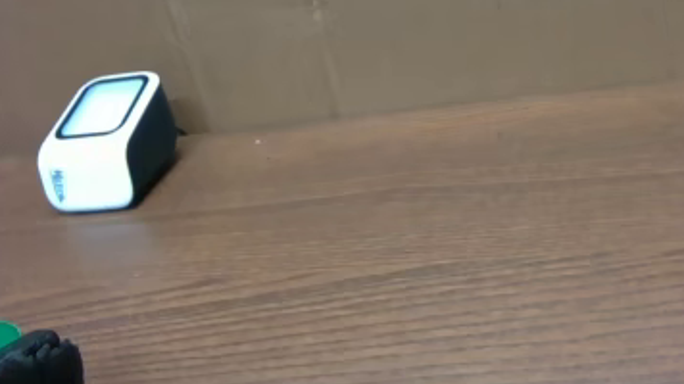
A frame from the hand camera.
Question: distance from camera to the spot at pixel (x=143, y=79)?
Answer: 61.5 centimetres

Question: what's the real distance the spot at pixel (x=29, y=267) to the spot at pixel (x=143, y=79)
Answer: 19.8 centimetres

Question: Find the depth of the spot at pixel (x=375, y=348).
Answer: 36.0 centimetres

Question: Are the camera and the spot at pixel (x=293, y=35) separated by more than 30 centimetres?
Answer: Yes

Question: farther from camera: the spot at pixel (x=565, y=242) than the spot at pixel (x=29, y=267)?
Answer: No

Question: What's the 3D distance the spot at pixel (x=293, y=35) to the spot at pixel (x=569, y=121)?
Answer: 28.3 centimetres

